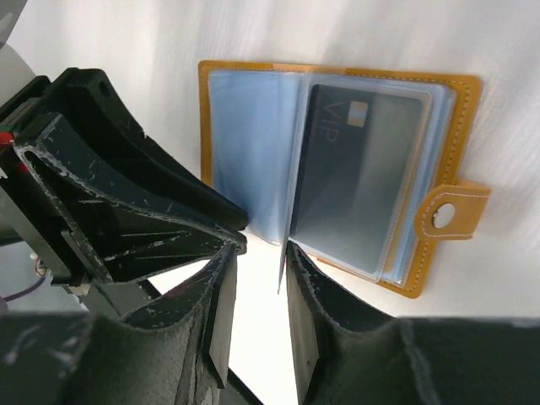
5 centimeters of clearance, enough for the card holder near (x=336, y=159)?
No.
